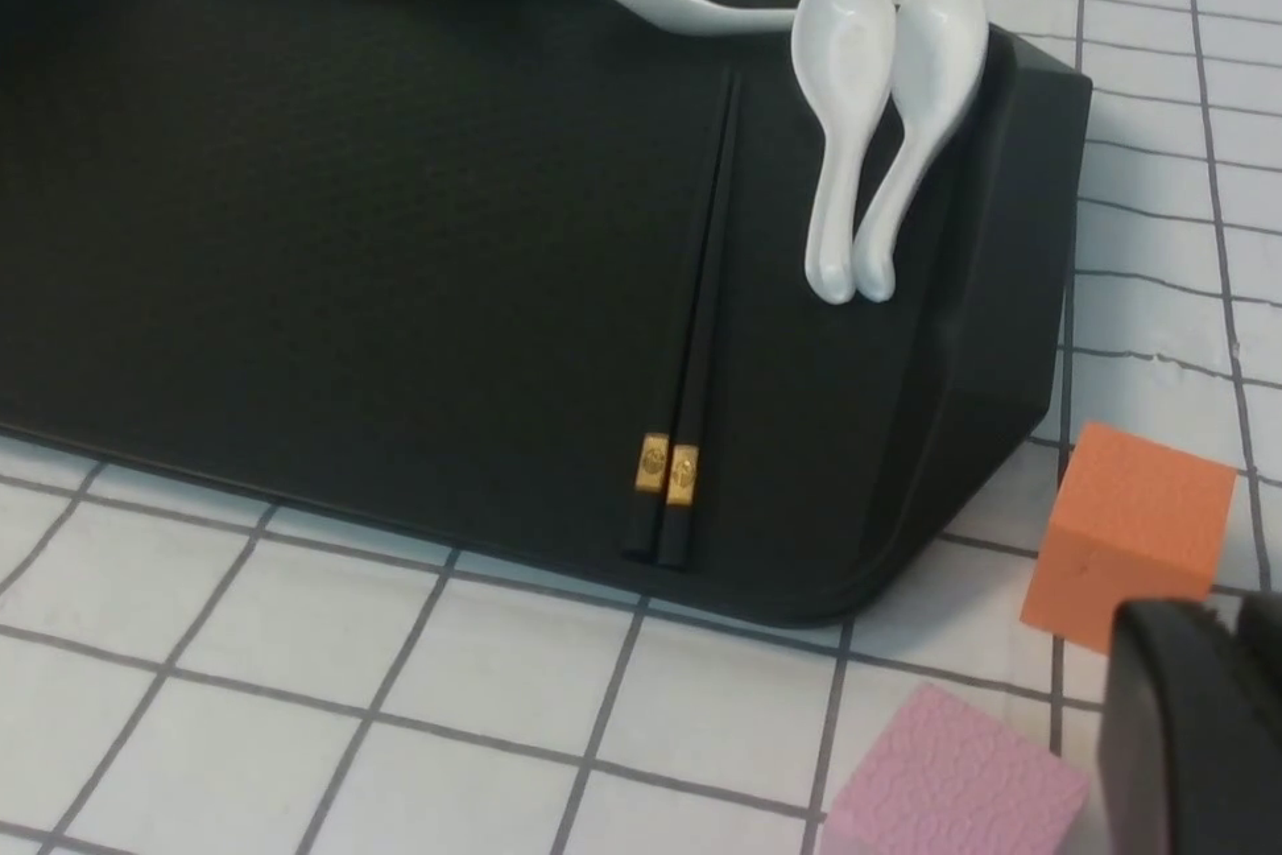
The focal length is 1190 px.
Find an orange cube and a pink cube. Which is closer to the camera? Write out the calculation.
Orange cube: at (1128, 523), depth: about 24.8 cm
Pink cube: at (956, 781), depth: about 21.1 cm
Compare the depths: 21.1 < 24.8
Answer: pink cube
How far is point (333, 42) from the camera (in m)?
0.46
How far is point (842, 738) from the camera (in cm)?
25.4
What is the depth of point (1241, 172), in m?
0.42
